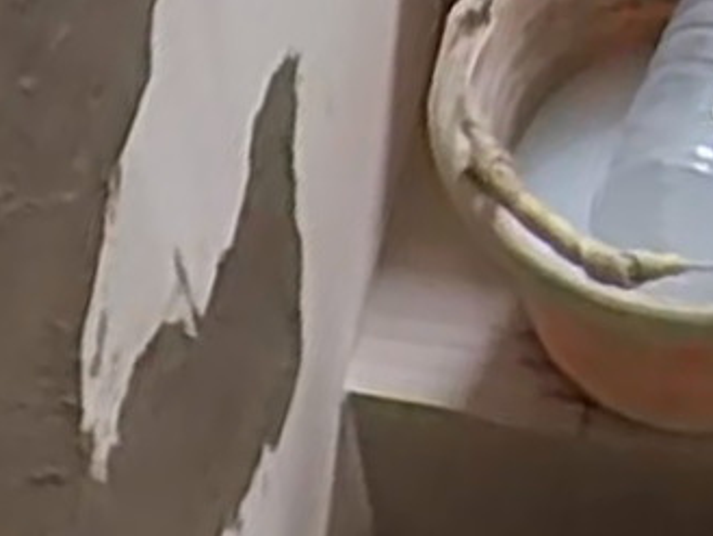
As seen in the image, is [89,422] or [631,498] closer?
[89,422]

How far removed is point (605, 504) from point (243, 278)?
279mm

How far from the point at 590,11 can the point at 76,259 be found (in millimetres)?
398

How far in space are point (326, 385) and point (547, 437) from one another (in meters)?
0.115

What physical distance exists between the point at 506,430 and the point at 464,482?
3.6cm

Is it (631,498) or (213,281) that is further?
(631,498)

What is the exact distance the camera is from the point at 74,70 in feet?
1.565

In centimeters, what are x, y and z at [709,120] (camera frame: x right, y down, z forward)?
(15.6, -6.5, 75.2)

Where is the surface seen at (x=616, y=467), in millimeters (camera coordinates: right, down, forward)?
(128, 99, 844)

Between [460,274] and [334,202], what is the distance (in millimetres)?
117

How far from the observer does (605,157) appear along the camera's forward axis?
0.766m

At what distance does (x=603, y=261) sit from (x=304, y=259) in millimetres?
154

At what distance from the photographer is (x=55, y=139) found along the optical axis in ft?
1.543

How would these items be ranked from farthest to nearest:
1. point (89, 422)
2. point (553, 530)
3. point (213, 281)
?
1. point (553, 530)
2. point (213, 281)
3. point (89, 422)

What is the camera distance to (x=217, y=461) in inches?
26.54

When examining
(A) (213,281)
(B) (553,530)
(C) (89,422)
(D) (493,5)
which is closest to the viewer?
(C) (89,422)

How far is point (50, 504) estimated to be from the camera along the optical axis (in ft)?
1.655

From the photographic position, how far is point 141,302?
552 millimetres

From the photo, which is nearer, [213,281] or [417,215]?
[213,281]

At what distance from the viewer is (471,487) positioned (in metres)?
0.867

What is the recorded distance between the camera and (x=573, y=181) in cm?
77.2

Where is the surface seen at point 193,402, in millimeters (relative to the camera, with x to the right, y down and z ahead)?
(-57, 48, 622)

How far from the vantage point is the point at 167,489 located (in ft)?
2.006
